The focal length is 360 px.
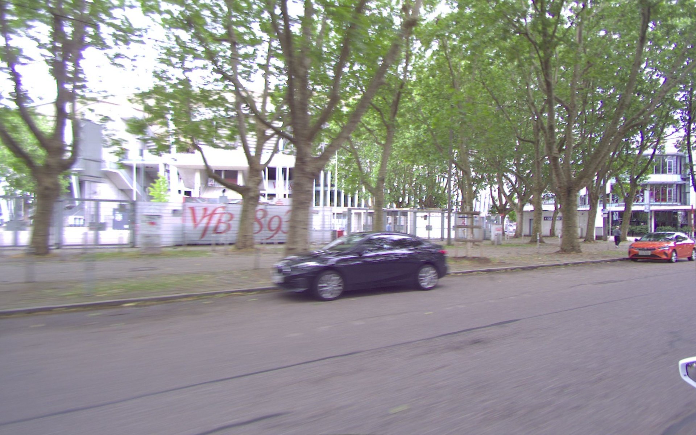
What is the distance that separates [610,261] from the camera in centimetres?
1570

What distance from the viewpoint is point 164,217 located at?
20.9 m

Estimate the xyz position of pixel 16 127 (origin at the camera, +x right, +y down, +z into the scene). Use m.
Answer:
(-12.56, -3.33, 13.41)

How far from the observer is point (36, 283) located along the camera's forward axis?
8272 millimetres

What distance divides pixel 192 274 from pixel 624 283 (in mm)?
11545

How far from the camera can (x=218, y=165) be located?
61591 mm

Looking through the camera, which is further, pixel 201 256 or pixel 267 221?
pixel 267 221

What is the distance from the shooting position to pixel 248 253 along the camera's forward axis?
15.3 m

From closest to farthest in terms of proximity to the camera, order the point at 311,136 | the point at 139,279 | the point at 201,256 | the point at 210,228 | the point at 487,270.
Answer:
the point at 139,279
the point at 311,136
the point at 487,270
the point at 201,256
the point at 210,228

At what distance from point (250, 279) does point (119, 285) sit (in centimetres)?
295

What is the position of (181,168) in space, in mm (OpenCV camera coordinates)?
(-29392, -8713, 62023)

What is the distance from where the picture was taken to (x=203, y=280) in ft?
29.6

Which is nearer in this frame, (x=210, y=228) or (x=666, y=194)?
(x=210, y=228)

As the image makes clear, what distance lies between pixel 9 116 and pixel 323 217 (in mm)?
17406

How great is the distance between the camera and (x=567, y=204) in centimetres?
1928

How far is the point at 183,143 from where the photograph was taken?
21325mm

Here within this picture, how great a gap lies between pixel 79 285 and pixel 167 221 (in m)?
13.7

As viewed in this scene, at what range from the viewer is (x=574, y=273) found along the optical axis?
37.4 feet

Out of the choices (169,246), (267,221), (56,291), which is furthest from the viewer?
(267,221)

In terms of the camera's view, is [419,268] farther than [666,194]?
No

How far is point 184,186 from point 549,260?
75352 millimetres

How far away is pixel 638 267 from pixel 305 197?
40.7 ft

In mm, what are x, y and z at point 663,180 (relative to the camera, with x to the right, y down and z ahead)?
(52259, -6325, 59531)
